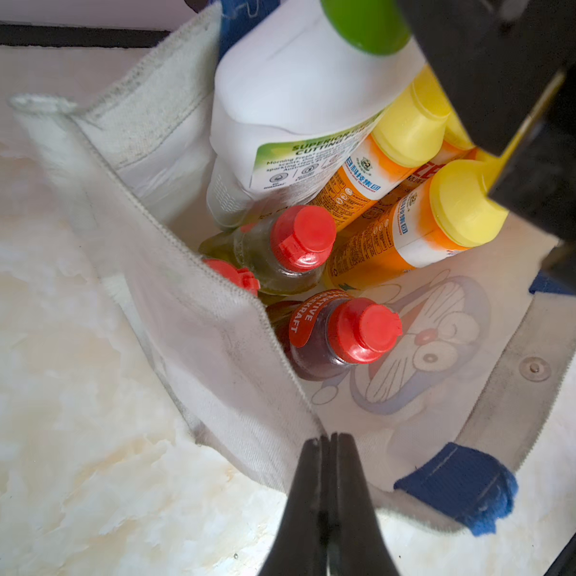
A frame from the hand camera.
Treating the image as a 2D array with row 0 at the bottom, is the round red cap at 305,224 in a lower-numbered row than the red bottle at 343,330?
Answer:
No
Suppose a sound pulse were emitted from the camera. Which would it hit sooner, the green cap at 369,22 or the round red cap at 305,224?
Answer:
The green cap
